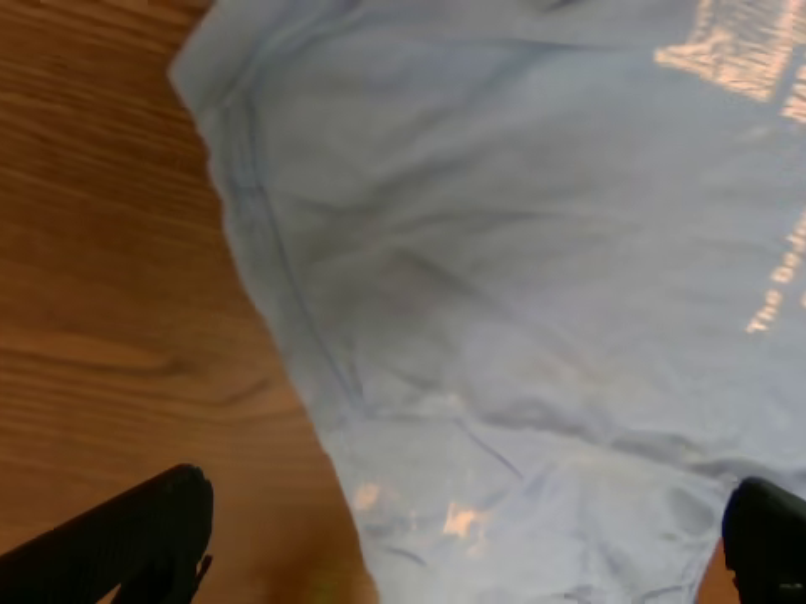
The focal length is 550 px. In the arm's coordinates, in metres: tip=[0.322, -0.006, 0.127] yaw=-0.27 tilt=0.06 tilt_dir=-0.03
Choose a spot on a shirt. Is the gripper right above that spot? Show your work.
Shirt: at (607, 252)
Where the gripper would land: (450, 237)
Error right in the image ≈ 0.066 m
Error up in the image ≈ -0.008 m
Image right, in the arm's axes = (cos(yaw), sin(yaw)) = (cos(-0.27), sin(-0.27)) = (0.964, -0.267)
Image up, in the arm's axes = (-sin(yaw), cos(yaw)) = (0.267, 0.964)
Move = error right * image right + error up * image up = 0.066 * (0.964, -0.267) + (-0.008) * (0.267, 0.964) = (0.061, -0.025) m
Goal = tip + move = (0.322, -0.006) + (0.061, -0.025) = (0.383, -0.031) m
Length of the move = sqrt(0.061^2 + (-0.025)^2) = 0.066 m
Lined up (within 0.02 m)? 0.066 >= 0.02, so no
